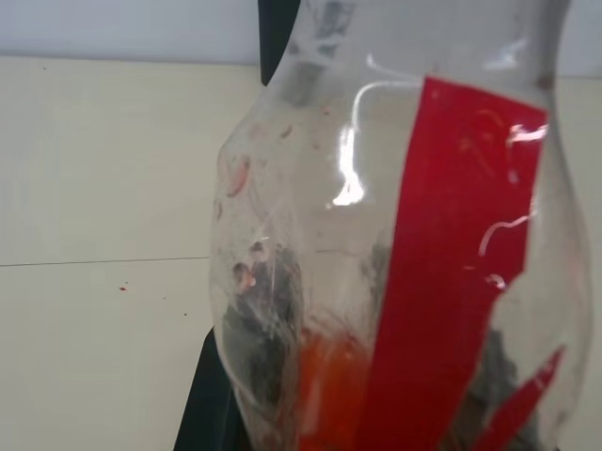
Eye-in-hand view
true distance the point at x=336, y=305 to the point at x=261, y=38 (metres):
0.39
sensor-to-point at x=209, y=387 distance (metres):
0.07
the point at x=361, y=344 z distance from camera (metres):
0.13
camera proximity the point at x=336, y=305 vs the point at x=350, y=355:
point at x=350, y=355
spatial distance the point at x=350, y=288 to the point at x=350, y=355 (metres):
0.04
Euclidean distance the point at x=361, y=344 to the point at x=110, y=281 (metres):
0.14
